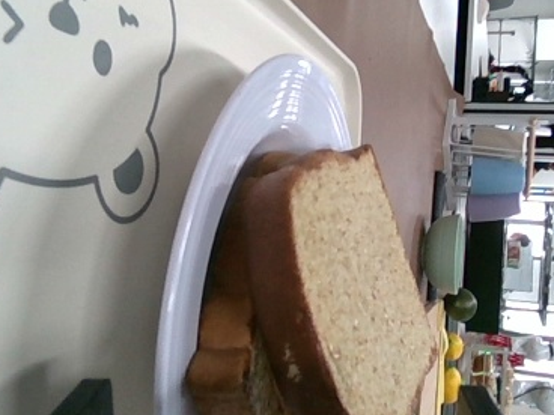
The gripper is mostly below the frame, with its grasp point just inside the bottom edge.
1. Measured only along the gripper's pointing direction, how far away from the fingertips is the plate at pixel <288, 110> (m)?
approximately 0.094 metres
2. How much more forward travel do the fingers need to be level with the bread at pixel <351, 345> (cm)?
approximately 3.3 centimetres
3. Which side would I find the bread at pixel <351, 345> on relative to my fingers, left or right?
right
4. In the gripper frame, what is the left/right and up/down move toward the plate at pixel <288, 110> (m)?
left: 0.004 metres, up: 0.090 metres
